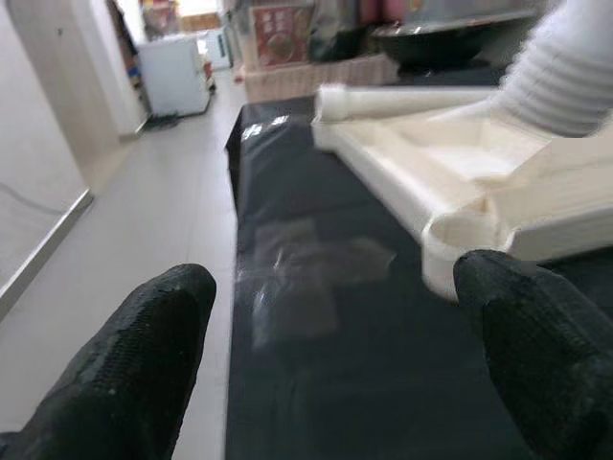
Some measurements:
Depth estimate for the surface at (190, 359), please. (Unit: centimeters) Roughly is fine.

8 centimeters or so.

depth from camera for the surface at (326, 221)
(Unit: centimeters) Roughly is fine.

It's roughly 37 centimeters from the lens.

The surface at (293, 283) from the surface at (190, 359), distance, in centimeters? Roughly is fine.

My estimate is 21 centimeters.

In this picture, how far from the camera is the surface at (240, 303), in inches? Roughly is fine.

Looks like 11 inches.

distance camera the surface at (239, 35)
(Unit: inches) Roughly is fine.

That's 51 inches.

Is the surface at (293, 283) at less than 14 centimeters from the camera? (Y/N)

N.

